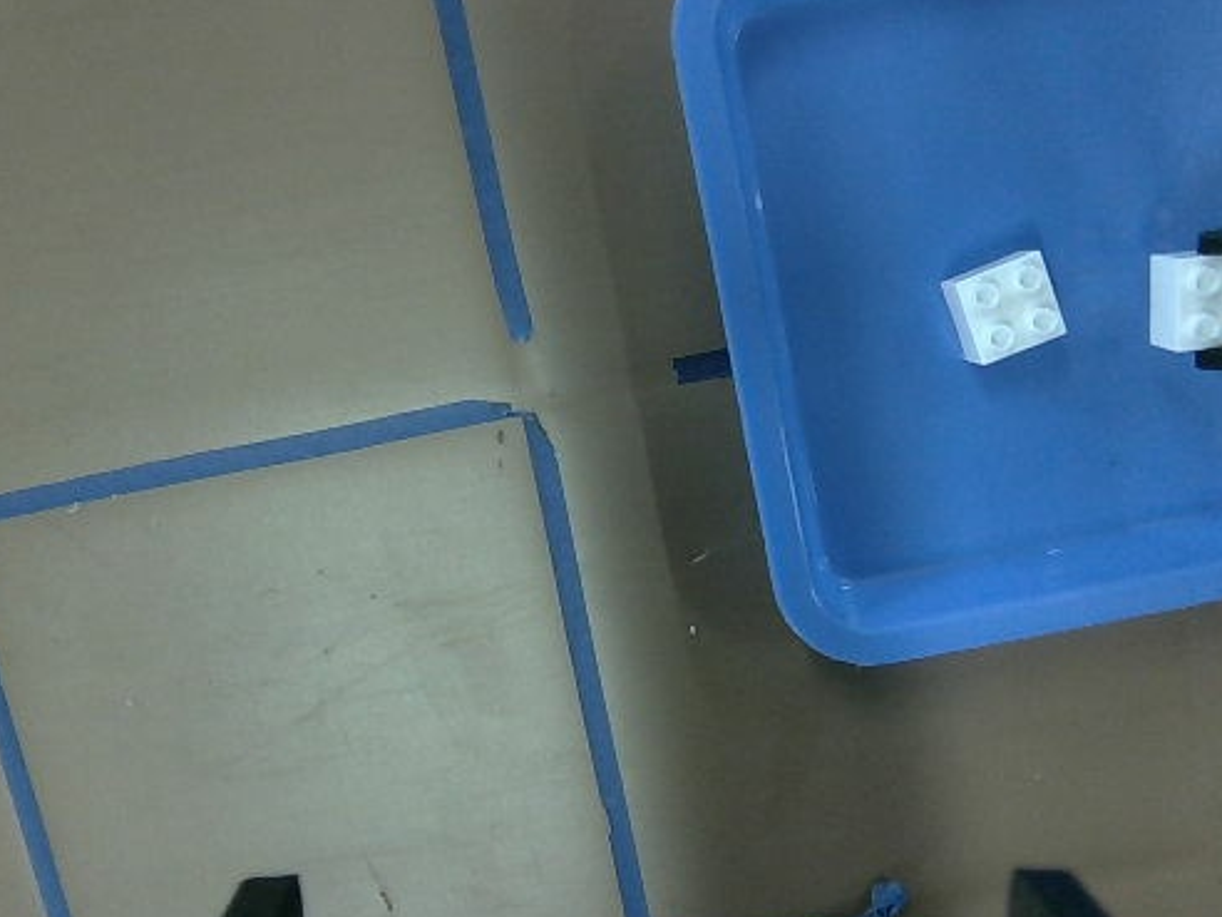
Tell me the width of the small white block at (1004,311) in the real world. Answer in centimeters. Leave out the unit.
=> 3
